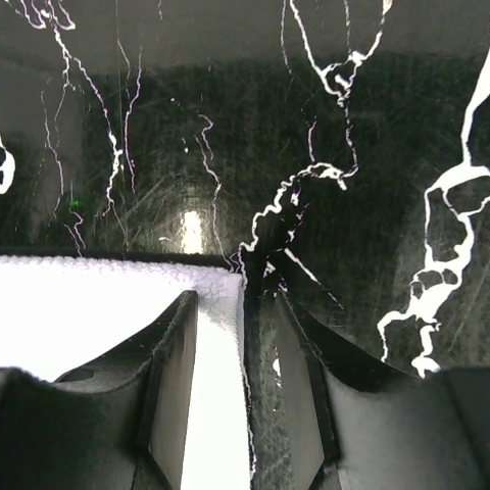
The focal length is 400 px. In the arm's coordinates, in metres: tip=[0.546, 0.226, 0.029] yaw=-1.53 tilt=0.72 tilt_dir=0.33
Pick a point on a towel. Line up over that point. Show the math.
Towel: at (39, 315)
Going straight down, the gripper lands at: (242, 292)
Offset right in the picture ≈ -0.094 m
Offset up in the picture ≈ -0.016 m
Picture right, in the arm's axes = (cos(yaw), sin(yaw)) = (cos(-1.53), sin(-1.53)) = (0.041, -0.999)
Picture up, in the arm's axes = (-sin(yaw), cos(yaw)) = (0.999, 0.041)
Move = offset right × picture right + offset up × picture up = -0.094 × (0.041, -0.999) + (-0.016) × (0.999, 0.041) = (-0.020, 0.093) m
Target = tip + move = (0.546, 0.226) + (-0.020, 0.093) = (0.526, 0.319) m
Length of the move = √((-0.020)² + 0.093²) = 0.095 m
Lined up to begin with (within 0.02 m)? 0.095 ≥ 0.02, so no
